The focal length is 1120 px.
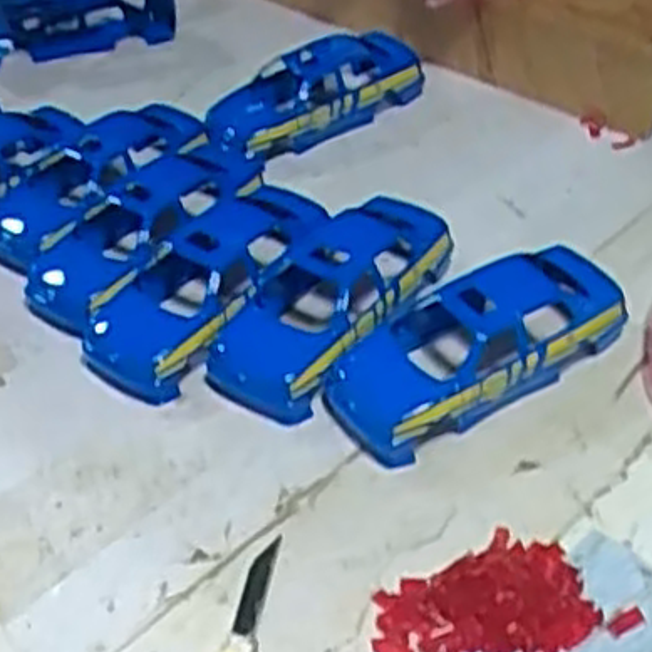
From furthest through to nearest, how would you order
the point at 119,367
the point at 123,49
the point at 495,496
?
the point at 123,49 → the point at 119,367 → the point at 495,496

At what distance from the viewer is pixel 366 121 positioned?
2.033ft

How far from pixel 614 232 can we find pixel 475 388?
14.7cm

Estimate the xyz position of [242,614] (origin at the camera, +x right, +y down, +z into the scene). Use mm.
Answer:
(-29, 99, 391)

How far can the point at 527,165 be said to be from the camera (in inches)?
22.50

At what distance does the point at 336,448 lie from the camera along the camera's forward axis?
1.477ft

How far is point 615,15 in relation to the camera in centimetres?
56.1

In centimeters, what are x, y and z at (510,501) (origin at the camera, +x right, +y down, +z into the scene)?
(6.8, 6.5, 41.8)

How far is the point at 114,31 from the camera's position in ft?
2.46

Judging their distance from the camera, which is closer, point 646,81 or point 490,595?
point 490,595

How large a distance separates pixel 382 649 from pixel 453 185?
10.08 inches

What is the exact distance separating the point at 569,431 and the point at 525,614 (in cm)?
8.6

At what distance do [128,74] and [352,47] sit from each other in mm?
156

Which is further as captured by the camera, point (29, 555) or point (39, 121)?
point (39, 121)

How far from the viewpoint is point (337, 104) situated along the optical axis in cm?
61.1

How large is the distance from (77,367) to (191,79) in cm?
24.8

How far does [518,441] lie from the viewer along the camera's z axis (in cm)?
44.1

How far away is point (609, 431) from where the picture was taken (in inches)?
17.24

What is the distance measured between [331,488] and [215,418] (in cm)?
6.2

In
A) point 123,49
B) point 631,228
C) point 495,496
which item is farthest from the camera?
point 123,49

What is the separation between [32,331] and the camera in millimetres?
516

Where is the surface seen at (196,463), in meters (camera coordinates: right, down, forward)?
(-0.051, 0.054, 0.447)
